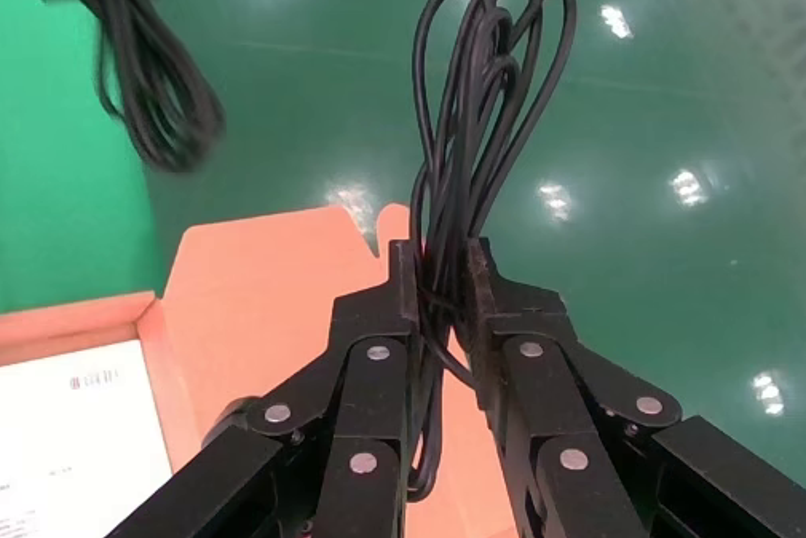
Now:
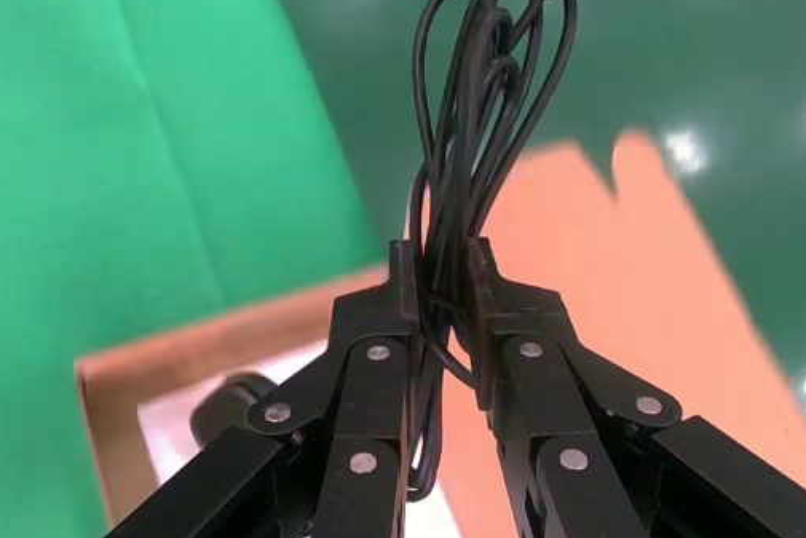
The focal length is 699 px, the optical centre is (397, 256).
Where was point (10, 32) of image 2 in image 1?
out of view
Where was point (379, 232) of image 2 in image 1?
[164, 258]
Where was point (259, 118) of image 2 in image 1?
[69, 141]
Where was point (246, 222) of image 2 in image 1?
[37, 235]
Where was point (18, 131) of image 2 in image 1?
out of view
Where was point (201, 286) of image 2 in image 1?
out of view
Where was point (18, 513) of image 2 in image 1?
out of view
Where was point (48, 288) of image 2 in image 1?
out of view
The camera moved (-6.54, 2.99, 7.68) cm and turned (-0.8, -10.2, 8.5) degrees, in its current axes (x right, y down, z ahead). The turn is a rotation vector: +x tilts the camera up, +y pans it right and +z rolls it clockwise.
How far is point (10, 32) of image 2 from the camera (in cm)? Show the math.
In image 1: out of view, so can't triangulate
Depth by eye ≈ 42.7 cm
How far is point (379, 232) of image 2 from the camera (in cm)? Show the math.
In image 1: (164, 258)
Lens distortion: small
Without the rotation = (164, 258) rotated by (0.8, 10.2, -8.5) degrees = (297, 272)
Parallax in x = 297 - 379 = -82 px
Pixels from centre = 297 - 397 = -100 px
Depth = (focal length × move right - pixels from centre × move ahead) / parallax = (699 × (-6.54) - (-100) × 7.68) / (-82) = (-4571.46 - (-768)) / (-82) = -3803.46 / (-82) = 46.4 cm
